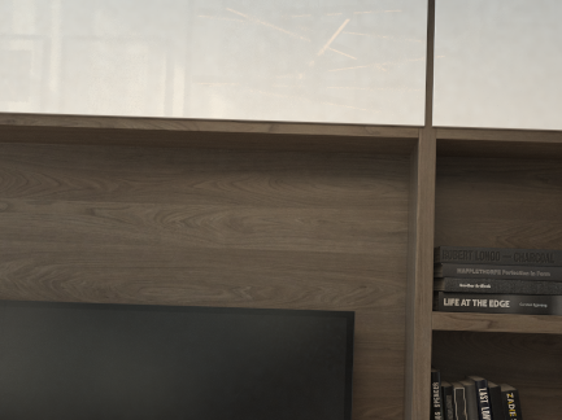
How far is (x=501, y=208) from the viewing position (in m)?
2.67

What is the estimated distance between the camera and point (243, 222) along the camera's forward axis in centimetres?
269

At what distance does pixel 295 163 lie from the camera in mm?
2695

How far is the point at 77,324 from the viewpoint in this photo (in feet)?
8.39

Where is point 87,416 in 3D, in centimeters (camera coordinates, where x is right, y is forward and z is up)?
(-42, 254, -45)

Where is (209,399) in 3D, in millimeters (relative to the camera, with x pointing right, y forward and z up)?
(-154, 2532, -413)

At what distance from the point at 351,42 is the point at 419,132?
24 centimetres

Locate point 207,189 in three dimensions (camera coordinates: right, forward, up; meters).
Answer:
(-0.17, 2.70, 0.05)

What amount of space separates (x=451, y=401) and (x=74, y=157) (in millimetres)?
1036

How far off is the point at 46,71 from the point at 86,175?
1.24 ft

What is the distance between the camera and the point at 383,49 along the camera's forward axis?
2.37m

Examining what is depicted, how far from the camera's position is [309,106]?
7.77 feet

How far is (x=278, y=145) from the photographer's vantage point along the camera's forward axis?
2.59 metres

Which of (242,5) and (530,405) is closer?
(242,5)

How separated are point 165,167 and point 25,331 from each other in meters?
0.49

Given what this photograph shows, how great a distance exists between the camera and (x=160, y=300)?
2689 mm

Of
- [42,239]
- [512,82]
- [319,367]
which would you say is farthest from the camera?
[42,239]

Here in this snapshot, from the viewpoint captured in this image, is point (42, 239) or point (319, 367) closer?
point (319, 367)

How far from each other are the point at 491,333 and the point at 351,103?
2.21 feet

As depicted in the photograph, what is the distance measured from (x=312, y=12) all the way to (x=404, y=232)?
591mm

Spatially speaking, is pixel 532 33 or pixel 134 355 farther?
pixel 134 355

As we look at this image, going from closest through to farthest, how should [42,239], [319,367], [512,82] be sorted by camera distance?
1. [512,82]
2. [319,367]
3. [42,239]

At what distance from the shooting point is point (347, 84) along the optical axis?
2369mm
